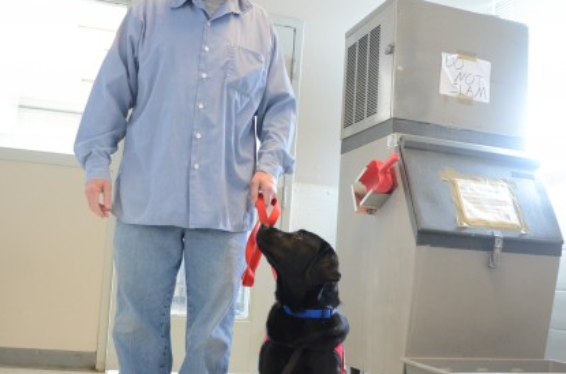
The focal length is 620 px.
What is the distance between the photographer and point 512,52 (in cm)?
266

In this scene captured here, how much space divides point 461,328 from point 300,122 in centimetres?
143

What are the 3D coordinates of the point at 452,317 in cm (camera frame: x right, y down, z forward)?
(61, 47, 222)

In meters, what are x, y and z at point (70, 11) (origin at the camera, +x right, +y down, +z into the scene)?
(-1.10, -0.91, 3.21)

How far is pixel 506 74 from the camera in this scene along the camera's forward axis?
8.68ft

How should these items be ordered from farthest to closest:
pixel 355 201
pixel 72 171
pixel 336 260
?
pixel 72 171 > pixel 355 201 > pixel 336 260

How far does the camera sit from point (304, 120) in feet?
10.6

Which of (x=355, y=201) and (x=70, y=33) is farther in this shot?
(x=70, y=33)

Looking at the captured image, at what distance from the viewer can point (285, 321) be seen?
1.45 m

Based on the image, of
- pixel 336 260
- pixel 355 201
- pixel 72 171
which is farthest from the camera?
pixel 72 171

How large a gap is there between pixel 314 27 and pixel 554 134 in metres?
1.32

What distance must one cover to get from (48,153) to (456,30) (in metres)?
1.92

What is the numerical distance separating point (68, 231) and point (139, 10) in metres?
1.57

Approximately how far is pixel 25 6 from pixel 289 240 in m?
2.45

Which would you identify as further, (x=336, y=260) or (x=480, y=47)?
(x=480, y=47)

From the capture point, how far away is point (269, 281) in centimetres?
309

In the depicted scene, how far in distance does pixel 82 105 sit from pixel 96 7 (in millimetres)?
519

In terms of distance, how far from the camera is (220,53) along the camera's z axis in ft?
5.15

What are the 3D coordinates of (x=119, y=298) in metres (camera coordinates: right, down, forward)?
(-0.41, 0.28, 1.55)

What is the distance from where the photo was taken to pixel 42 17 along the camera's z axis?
3.25m

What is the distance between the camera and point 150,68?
1572mm

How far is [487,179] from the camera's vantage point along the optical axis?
7.82ft

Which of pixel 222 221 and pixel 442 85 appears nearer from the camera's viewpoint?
pixel 222 221
